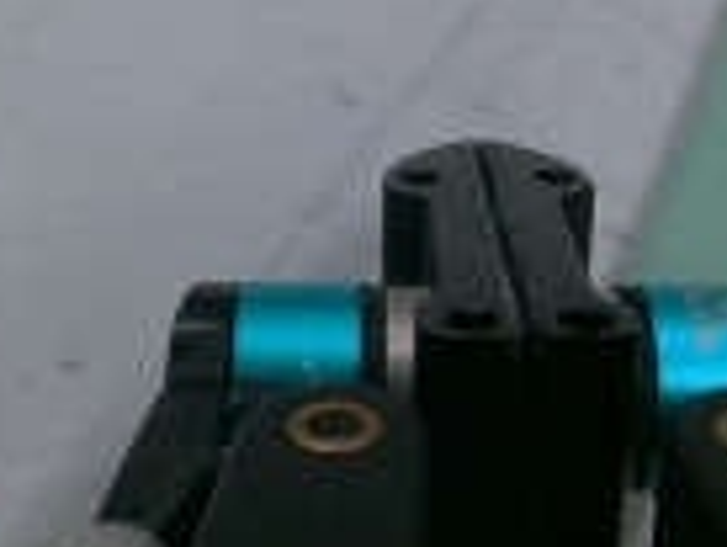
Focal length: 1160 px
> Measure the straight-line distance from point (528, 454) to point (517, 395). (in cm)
0.4 centimetres
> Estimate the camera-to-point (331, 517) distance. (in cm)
6.1 centimetres
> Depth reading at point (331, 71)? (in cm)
12.4 centimetres
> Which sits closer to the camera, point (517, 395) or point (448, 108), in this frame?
point (517, 395)
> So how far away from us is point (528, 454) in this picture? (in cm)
7.7 centimetres
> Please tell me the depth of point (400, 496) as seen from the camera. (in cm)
6.2 centimetres
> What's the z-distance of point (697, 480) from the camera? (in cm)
6.5 centimetres
